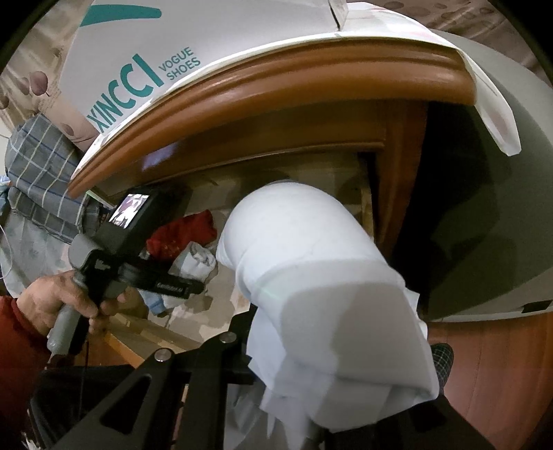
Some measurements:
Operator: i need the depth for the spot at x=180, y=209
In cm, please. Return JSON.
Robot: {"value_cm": 39.3}
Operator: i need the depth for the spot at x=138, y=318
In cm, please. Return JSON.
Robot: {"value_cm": 28.5}
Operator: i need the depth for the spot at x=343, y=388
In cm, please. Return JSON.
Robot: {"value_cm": 4.6}
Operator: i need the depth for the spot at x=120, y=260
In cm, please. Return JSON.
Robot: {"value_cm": 15.9}
